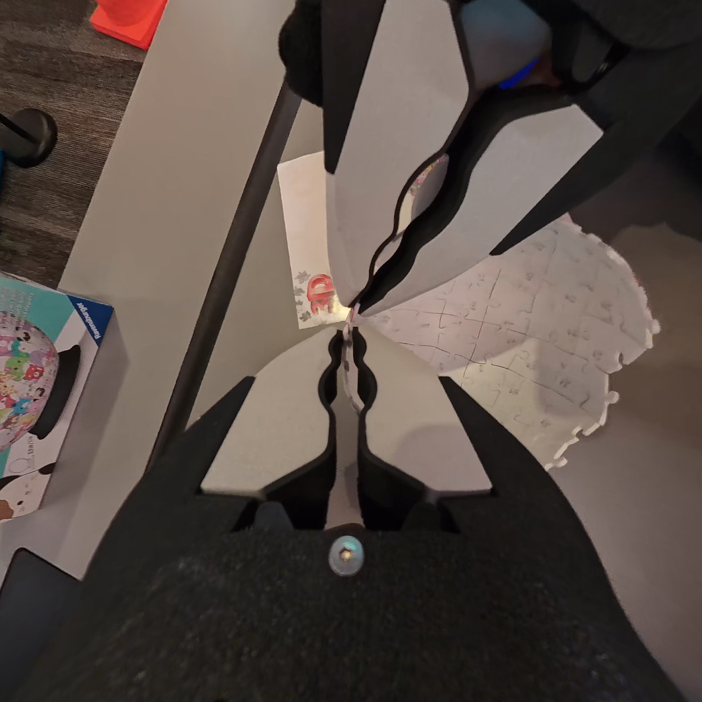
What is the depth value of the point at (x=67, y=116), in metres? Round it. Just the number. 1.20
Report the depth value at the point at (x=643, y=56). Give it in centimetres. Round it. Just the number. 7
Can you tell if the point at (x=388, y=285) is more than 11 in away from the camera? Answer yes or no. No.
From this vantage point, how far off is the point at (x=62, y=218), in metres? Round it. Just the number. 1.15
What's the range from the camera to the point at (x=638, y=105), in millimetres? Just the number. 72
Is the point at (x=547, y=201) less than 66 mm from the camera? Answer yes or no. No.
